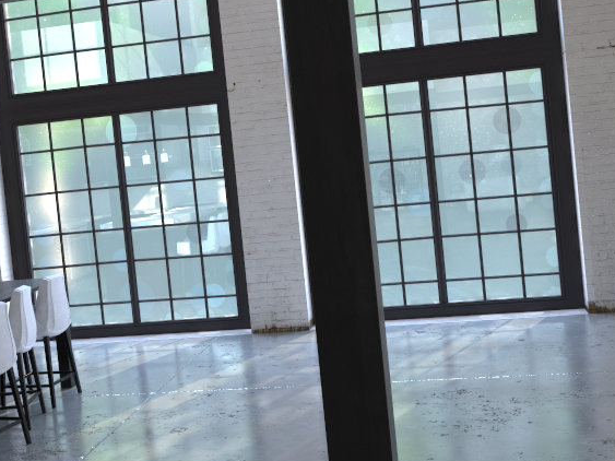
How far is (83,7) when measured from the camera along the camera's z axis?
9396 millimetres

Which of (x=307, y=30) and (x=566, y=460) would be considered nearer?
(x=307, y=30)

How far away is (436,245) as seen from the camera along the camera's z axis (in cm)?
911

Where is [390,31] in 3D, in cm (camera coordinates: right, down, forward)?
(77, -186, 900)

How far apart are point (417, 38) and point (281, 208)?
201cm

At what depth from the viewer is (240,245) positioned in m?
9.35

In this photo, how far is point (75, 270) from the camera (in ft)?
31.8

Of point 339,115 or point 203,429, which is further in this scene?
point 203,429

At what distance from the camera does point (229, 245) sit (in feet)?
30.9

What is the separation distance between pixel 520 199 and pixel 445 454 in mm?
4158

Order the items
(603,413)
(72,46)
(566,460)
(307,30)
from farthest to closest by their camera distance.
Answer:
(72,46), (603,413), (566,460), (307,30)

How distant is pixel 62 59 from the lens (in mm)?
9487

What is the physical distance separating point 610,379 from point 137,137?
506cm

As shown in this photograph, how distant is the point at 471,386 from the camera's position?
21.7 feet

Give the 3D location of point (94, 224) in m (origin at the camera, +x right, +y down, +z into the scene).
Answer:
(-2.14, -0.06, 9.61)

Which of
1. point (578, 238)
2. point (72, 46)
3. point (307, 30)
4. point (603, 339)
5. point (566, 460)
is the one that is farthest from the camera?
point (72, 46)

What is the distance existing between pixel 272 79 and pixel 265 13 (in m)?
0.61

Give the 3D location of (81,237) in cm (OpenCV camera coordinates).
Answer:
(-228, 7, 965)

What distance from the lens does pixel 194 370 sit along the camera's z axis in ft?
25.6

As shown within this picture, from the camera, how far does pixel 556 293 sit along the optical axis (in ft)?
29.6

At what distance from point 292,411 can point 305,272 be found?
282 centimetres

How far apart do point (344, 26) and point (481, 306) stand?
7.01 m

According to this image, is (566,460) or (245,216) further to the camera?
(245,216)
